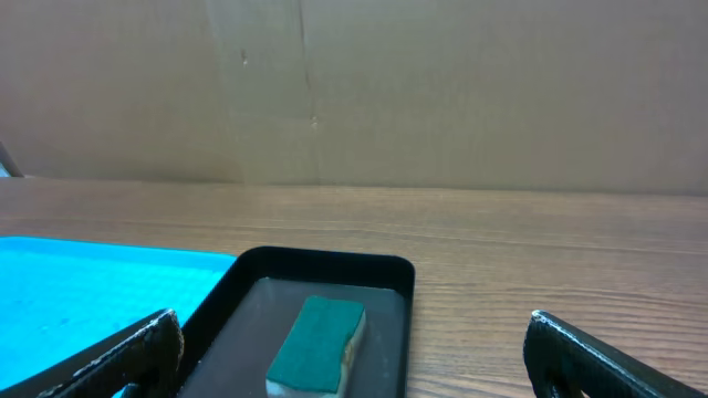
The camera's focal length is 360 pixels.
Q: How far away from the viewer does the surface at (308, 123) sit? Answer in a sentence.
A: It's 62 cm away.
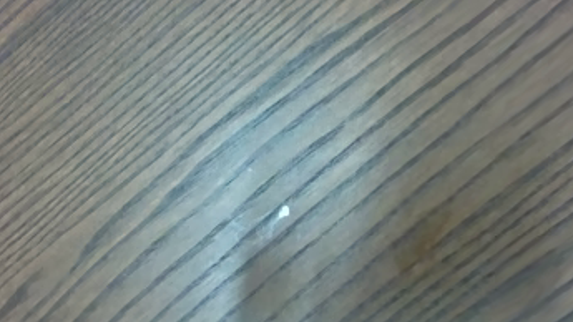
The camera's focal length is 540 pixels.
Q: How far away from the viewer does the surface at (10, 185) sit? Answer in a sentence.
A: It's 23 cm away.
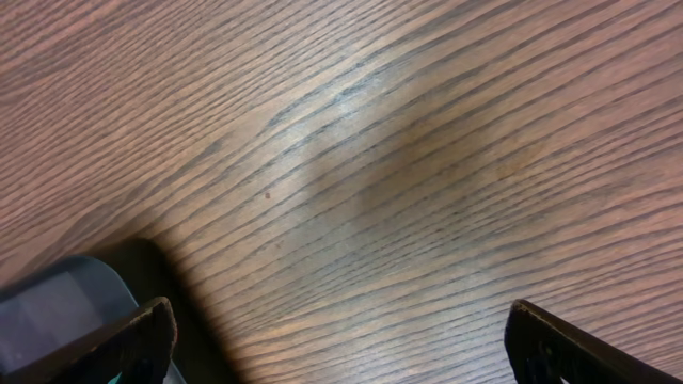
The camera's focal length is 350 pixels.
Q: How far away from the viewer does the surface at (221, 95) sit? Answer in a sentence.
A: It's 20 cm away.
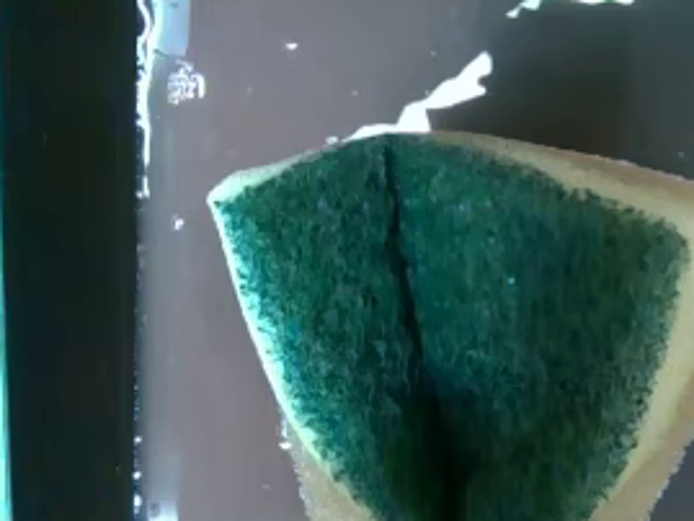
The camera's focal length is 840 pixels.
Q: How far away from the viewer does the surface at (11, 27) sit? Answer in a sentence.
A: It's 15 cm away.
